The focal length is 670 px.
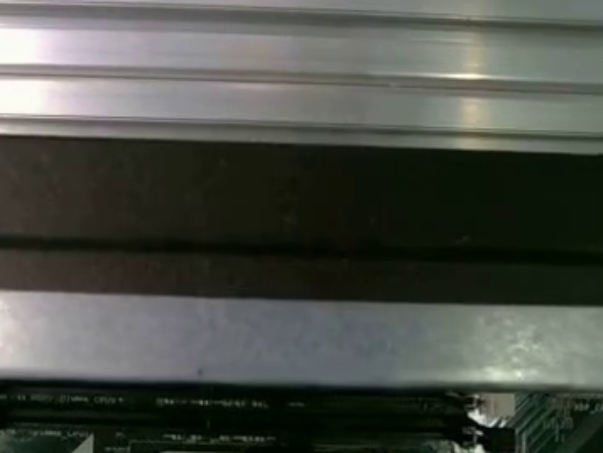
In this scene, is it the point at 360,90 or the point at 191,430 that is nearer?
the point at 191,430

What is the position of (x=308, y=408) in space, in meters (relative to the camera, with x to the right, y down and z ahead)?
(0.002, 0.052, 0.194)

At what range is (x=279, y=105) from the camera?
0.24 meters

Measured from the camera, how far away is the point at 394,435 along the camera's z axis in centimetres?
20.0

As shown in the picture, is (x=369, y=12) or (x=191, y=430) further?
(x=369, y=12)

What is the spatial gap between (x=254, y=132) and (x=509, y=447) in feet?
0.42

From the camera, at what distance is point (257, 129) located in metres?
0.23

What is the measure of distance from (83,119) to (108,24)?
0.03m

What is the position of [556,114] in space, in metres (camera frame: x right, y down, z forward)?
(0.091, -0.040, 0.247)

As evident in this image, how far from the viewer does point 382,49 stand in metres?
0.24

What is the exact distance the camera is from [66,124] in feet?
0.75

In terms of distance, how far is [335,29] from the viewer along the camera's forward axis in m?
0.24

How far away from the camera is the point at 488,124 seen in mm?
244

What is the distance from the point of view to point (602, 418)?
0.21 m

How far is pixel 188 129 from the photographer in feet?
0.76

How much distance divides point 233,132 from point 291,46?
37 mm

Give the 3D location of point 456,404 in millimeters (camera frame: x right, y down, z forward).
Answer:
(43, 50, 193)

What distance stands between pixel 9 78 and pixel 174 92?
5.8cm

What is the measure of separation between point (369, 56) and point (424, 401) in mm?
119

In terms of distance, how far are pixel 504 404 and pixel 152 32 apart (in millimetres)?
163
